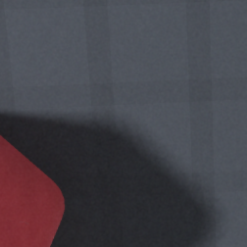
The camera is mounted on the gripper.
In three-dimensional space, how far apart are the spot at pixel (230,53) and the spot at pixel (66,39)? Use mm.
~69 millimetres
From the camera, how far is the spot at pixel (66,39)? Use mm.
~234 millimetres
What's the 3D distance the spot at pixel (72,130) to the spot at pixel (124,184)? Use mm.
~33 millimetres
